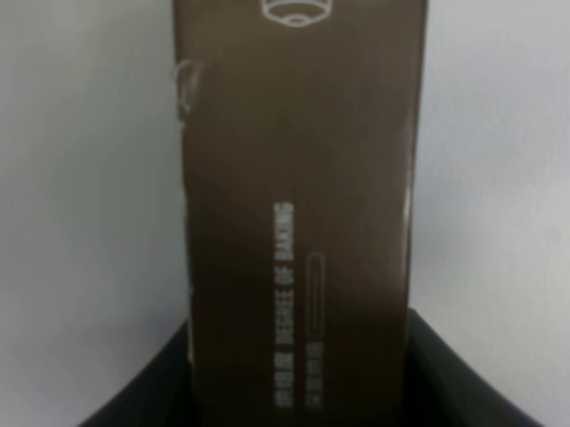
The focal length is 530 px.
Depth of point <476, 49> from the viewer?
132 mm

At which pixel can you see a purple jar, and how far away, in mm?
Not visible

how far point <74, 192> from the carton @ <298, 178>
100 mm

